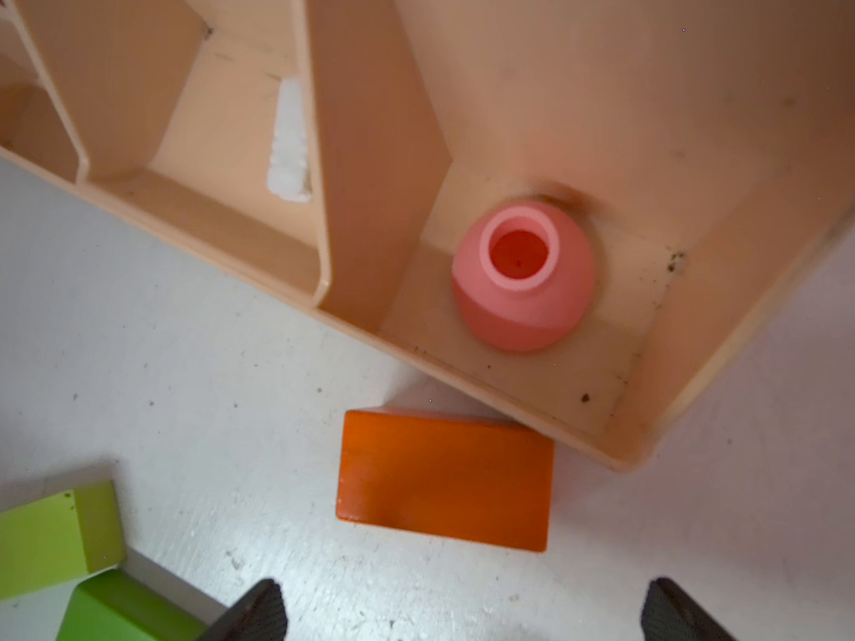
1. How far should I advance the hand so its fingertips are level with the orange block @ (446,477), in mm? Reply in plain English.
The forward distance from the fingertips along the gripper's axis to the orange block @ (446,477) is 29 mm.
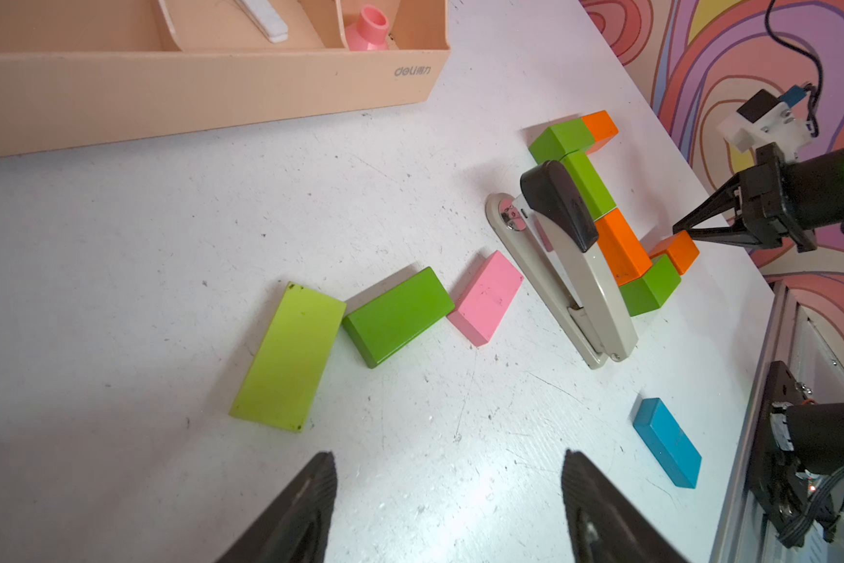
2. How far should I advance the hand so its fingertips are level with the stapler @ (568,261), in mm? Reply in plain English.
The forward distance from the fingertips along the gripper's axis to the stapler @ (568,261) is 149 mm.
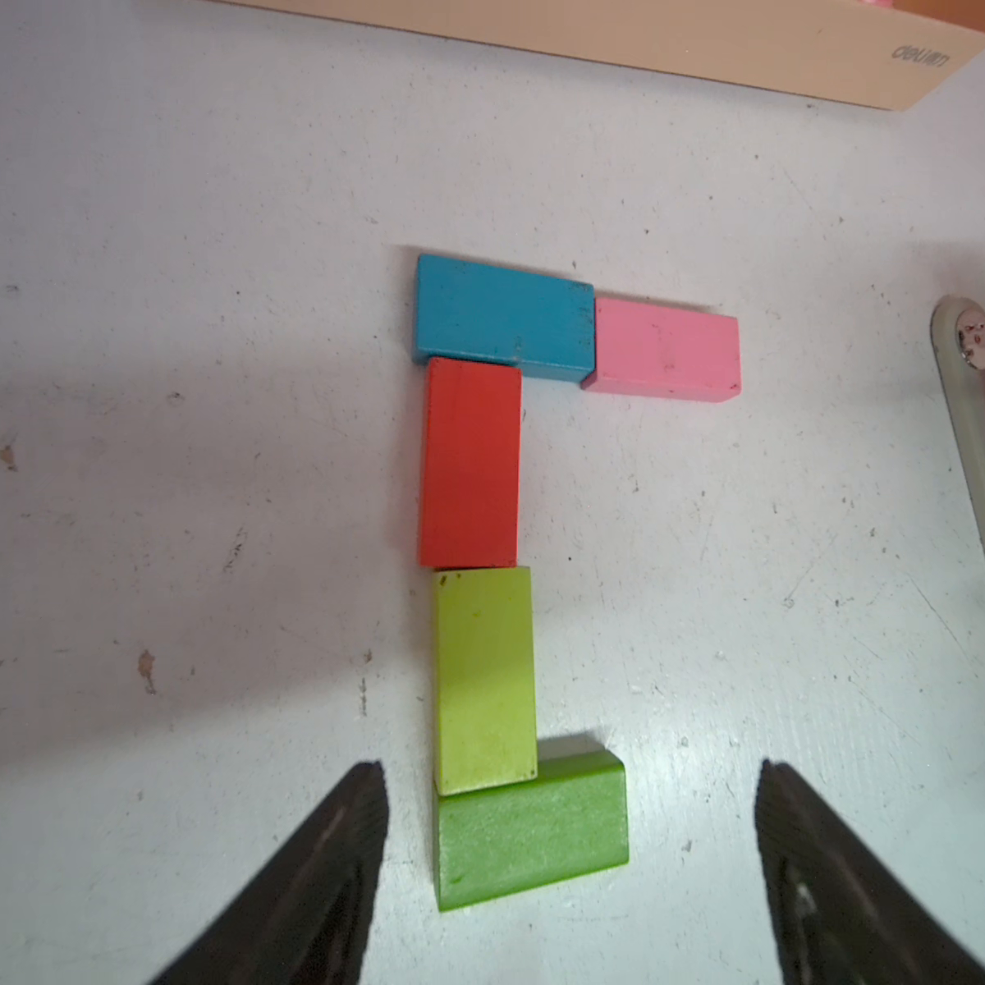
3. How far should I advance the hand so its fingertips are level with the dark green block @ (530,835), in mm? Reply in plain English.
The forward distance from the fingertips along the gripper's axis to the dark green block @ (530,835) is 40 mm.
